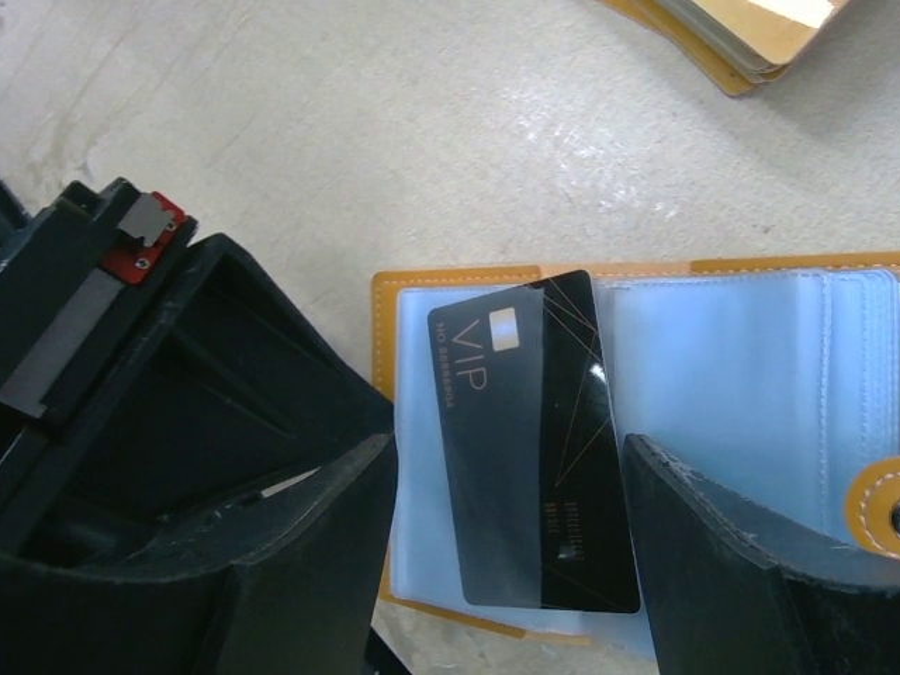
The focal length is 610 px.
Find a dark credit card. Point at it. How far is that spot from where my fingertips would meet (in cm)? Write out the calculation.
Where the fingertips would meet: at (506, 454), depth ≈ 14.8 cm
Dark credit card: at (513, 338), depth ≈ 15.6 cm
Forward = object depth − fingertip depth = 15.6 − 14.8 = 0.8 cm
Right of the fingertips ≈ 0.2 cm
Down from the fingertips ≈ -2.8 cm
Distance = √(forward² + right² + down²) = √(0.8² + 0.2² + (-2.8)²) = 2.9 cm
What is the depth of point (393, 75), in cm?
19.6
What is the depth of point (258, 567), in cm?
6.7
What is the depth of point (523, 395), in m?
0.15
